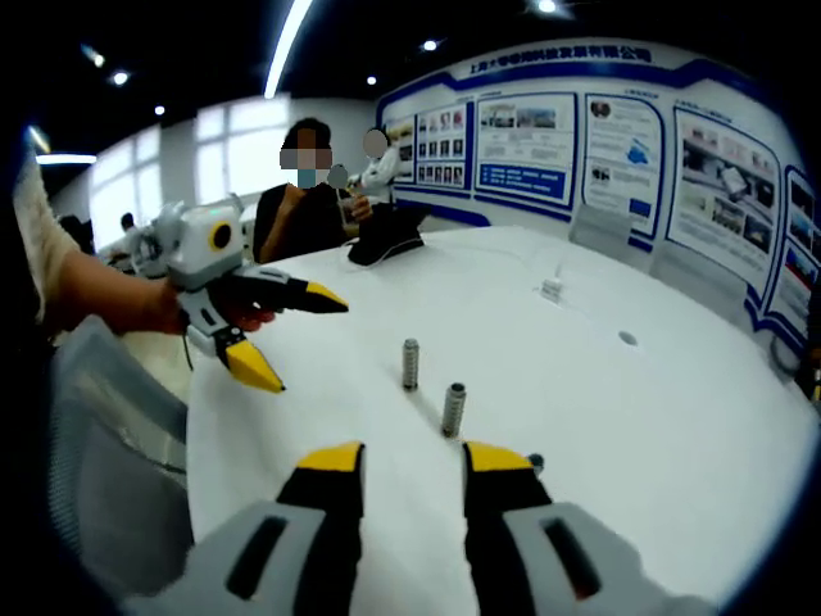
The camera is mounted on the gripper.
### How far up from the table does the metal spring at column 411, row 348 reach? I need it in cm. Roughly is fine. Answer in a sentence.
The metal spring at column 411, row 348 rises 6 centimetres from the table.

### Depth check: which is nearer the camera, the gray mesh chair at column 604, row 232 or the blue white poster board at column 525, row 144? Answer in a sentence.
Out of the gray mesh chair at column 604, row 232 and the blue white poster board at column 525, row 144, closest to the camera is the gray mesh chair.

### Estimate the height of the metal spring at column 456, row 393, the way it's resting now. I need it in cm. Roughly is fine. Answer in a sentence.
As it sits, the metal spring at column 456, row 393 is 5 centimetres tall.

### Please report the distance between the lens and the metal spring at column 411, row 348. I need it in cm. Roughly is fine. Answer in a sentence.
The camera is separated from the metal spring at column 411, row 348 by 25 centimetres.

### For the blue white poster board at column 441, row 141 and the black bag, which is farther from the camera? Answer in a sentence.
Ranking the blue white poster board at column 441, row 141 and the black bag by depth, the farther comes out as the blue white poster board.

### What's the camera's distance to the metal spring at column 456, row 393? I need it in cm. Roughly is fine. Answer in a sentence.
The photo places the metal spring at column 456, row 393 at a depth of 20 centimetres.

